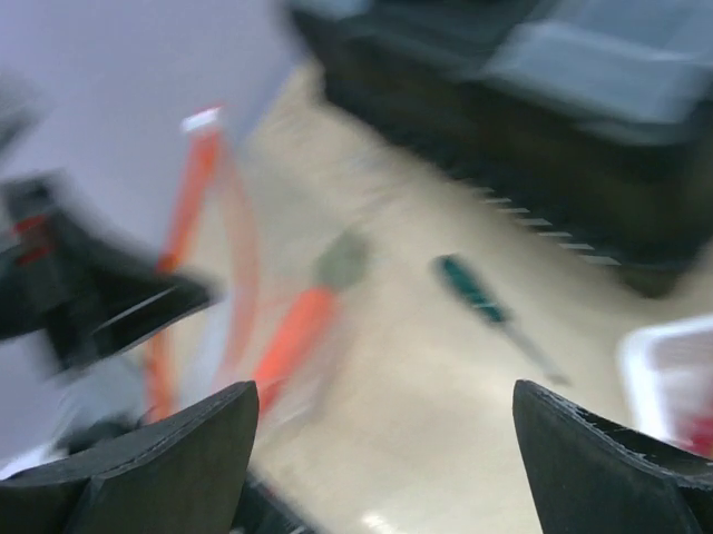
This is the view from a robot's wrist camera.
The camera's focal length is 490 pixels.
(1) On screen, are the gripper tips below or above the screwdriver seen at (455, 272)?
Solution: In the photo, the gripper tips are below the screwdriver seen at (455, 272).
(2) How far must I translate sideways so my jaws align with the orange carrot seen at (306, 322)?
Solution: Something like 8.2 centimeters to the left.
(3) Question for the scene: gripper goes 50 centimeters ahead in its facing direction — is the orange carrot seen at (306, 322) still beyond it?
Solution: No
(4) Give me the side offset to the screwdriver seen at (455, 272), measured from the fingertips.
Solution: Just about 6.8 centimeters to the right.
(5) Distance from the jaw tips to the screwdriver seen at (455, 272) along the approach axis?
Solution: 25.6 centimeters ahead.
